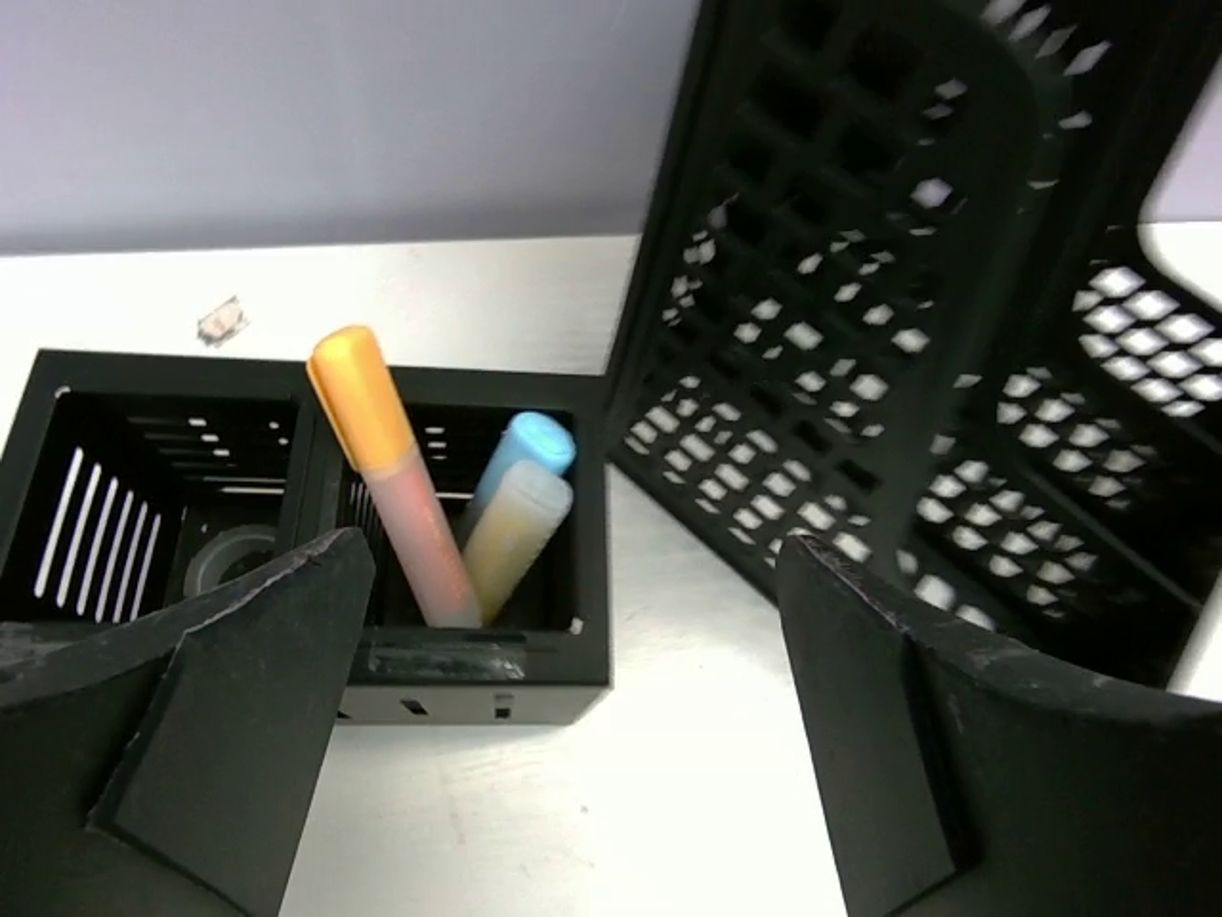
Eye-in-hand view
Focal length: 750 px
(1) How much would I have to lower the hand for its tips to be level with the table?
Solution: 214 millimetres
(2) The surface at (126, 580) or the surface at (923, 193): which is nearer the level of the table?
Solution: the surface at (126, 580)
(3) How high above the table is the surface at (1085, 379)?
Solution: 42 millimetres
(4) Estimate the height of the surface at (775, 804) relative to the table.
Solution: 0 millimetres
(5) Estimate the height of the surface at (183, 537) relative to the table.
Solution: 25 millimetres
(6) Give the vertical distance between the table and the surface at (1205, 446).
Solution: 76 millimetres
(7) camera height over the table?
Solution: 356 millimetres
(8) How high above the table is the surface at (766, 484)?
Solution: 84 millimetres
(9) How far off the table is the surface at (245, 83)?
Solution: 99 millimetres
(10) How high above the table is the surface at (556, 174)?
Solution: 33 millimetres
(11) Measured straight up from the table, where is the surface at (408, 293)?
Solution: 0 millimetres
